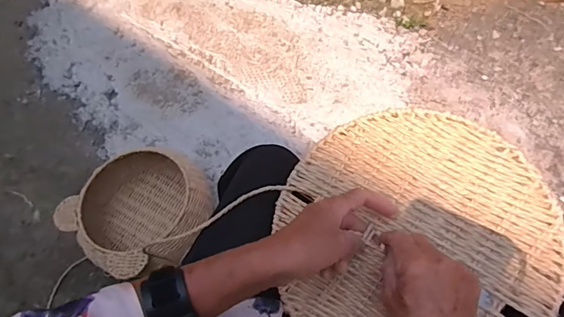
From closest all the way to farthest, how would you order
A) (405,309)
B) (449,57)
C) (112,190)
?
(405,309) < (112,190) < (449,57)

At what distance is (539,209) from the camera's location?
40.1 cm

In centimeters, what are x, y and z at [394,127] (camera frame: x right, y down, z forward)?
(12.5, -3.3, 46.3)

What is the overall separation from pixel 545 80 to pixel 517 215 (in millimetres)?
1133

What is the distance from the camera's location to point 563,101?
4.208ft

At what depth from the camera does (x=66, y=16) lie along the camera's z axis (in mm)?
1489

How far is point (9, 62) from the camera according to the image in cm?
142.4

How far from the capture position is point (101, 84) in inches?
50.84

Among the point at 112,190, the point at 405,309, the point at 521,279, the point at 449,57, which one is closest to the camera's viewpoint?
the point at 405,309

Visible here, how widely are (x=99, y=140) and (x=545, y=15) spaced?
1536mm

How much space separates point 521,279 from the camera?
0.390 metres

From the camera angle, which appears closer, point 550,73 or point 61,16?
point 550,73

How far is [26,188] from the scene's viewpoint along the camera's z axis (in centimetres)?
110.0

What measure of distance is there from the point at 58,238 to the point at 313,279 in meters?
0.833

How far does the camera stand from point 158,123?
3.997ft

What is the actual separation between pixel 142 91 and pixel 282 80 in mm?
435

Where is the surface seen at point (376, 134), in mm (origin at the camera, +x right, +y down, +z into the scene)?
(105, -26, 466)

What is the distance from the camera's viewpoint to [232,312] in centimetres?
42.7

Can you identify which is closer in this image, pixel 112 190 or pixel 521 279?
pixel 521 279

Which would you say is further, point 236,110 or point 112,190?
point 236,110

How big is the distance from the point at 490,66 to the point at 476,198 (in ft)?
3.618

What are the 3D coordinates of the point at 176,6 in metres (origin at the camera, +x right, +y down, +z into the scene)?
(-0.385, -0.554, 1.528)

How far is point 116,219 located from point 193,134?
0.312m
